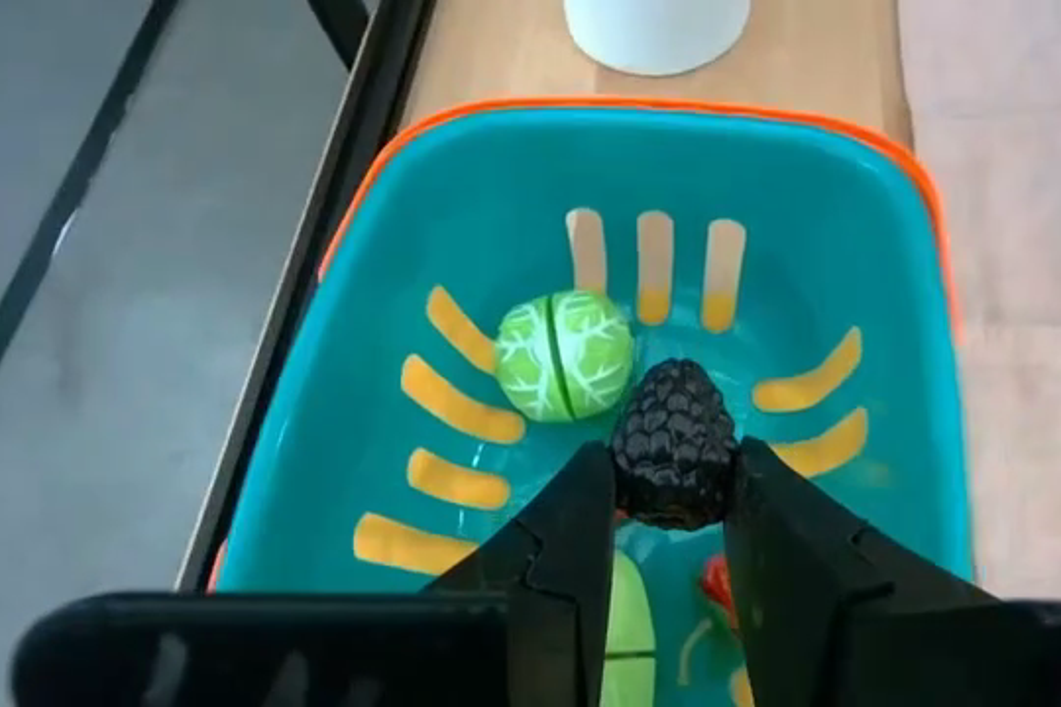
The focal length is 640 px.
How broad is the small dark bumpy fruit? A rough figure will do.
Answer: 20 mm
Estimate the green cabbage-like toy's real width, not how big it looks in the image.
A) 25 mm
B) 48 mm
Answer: B)
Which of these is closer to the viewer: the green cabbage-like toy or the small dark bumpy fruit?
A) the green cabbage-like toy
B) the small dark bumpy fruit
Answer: B)
